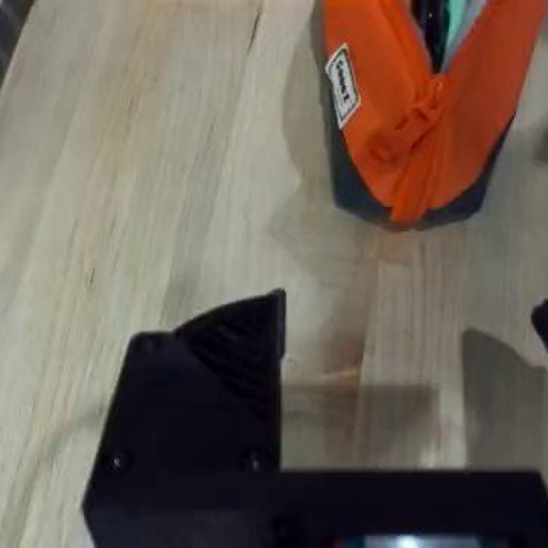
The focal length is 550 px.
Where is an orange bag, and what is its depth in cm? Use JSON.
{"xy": [420, 121], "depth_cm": 22.3}
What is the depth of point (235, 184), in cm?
30.4
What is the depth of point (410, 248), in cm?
29.4
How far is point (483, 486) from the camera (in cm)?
10.2
